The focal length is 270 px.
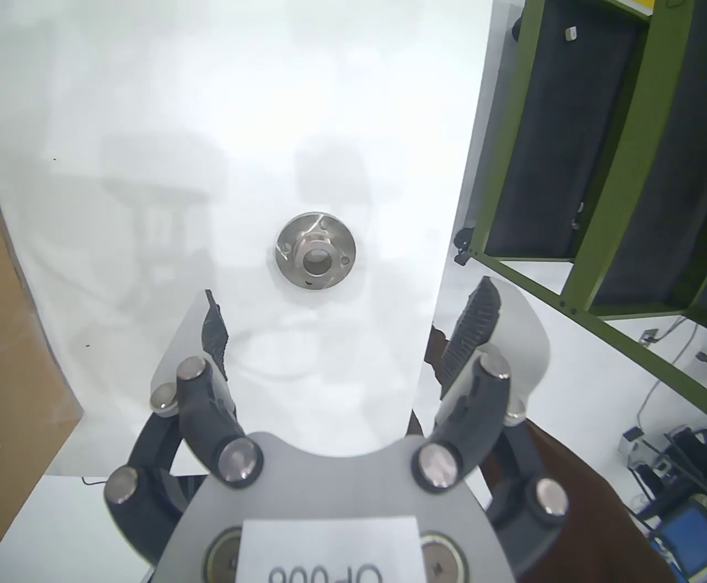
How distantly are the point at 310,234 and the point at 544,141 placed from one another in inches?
31.44

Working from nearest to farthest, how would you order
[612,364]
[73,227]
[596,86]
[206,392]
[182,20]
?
[206,392]
[182,20]
[73,227]
[596,86]
[612,364]

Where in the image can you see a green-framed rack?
(607, 165)

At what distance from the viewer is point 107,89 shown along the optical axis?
13.3 centimetres

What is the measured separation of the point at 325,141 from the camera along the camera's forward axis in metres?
0.16

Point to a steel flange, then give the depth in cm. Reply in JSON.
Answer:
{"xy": [316, 258], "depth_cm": 17.6}

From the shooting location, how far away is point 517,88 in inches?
23.47

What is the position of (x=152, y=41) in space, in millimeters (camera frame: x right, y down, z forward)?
(-100, -126, 127)

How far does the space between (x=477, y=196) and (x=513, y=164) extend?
17.0 centimetres

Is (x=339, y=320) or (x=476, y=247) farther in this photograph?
(x=476, y=247)

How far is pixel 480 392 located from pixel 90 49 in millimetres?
237

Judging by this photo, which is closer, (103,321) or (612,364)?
(103,321)

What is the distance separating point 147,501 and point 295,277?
0.14 meters

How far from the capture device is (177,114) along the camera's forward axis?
14.3 centimetres

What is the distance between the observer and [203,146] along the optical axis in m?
0.15

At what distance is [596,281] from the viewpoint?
1.423 feet

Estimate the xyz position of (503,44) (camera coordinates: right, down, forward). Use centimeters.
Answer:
(43.2, -63.6, 65.2)

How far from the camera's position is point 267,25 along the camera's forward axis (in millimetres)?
131

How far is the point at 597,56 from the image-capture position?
1.876 feet
